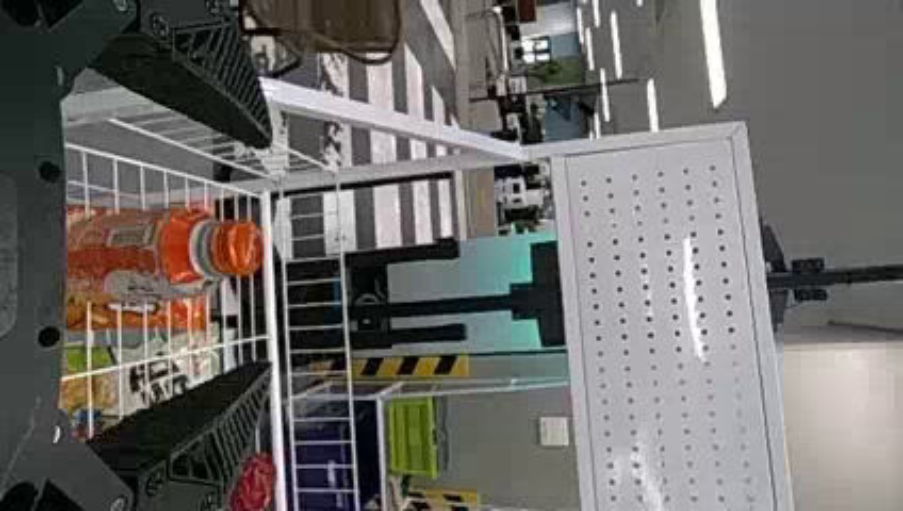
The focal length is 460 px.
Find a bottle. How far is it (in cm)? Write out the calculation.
Location: (148, 256)
Endpoints: (162, 212), (166, 299)
Size in pixels = √((166 − 162)² + (299 − 212)²) = 87 px
True size ≈ 6.0 cm
Depth = focal length × true size ÷ size in pixels = 460 × 6.0 ÷ 87 = 31.7 cm
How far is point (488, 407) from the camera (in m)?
2.107
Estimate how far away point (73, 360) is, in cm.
47.1
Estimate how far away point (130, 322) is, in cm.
53.5
